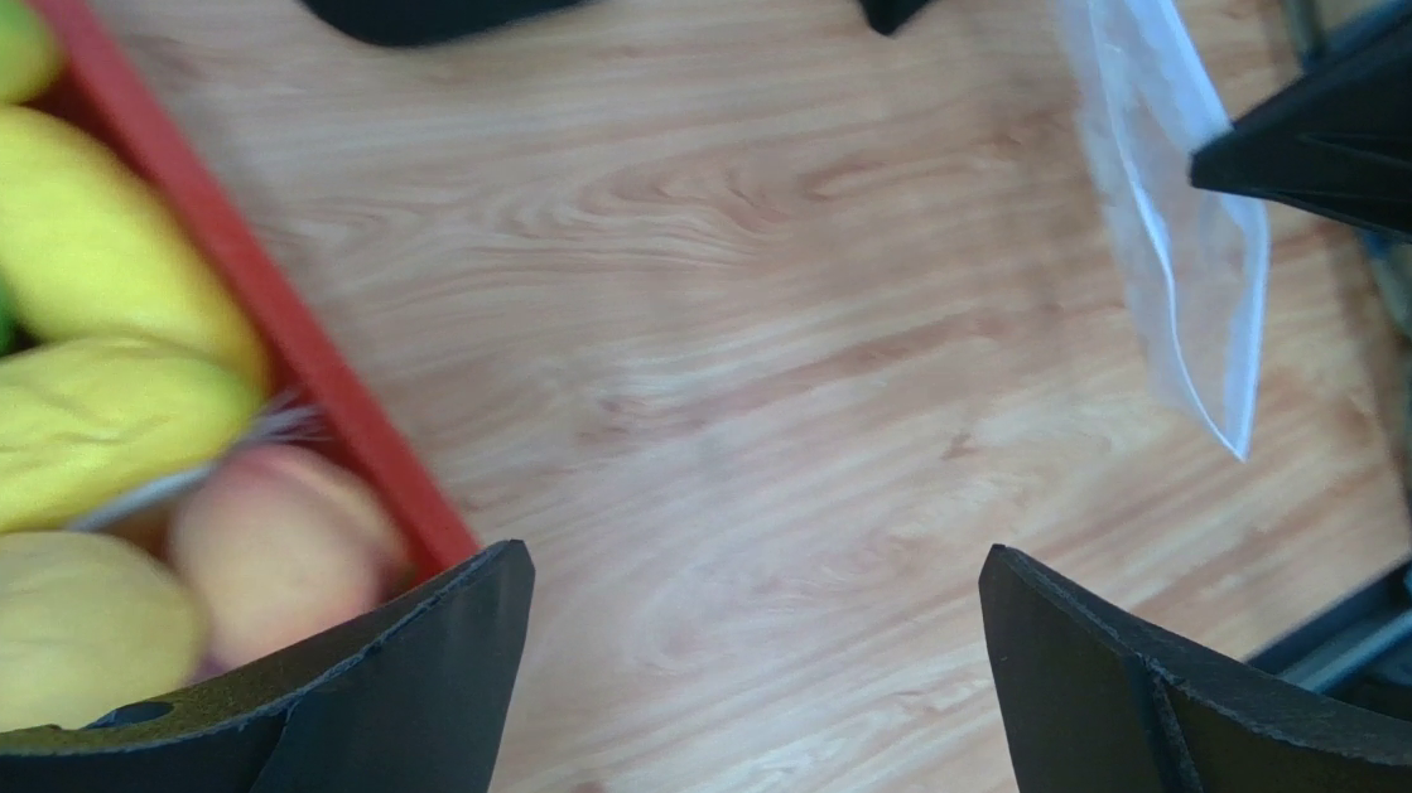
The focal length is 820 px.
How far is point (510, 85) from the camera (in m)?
0.372
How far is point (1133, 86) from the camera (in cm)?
28.3
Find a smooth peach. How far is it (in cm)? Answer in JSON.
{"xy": [285, 546], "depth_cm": 26.4}
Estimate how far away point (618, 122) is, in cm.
39.2
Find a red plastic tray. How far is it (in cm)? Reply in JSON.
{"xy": [100, 96], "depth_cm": 24.6}
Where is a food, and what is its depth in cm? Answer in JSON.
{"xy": [67, 222], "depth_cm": 25.0}
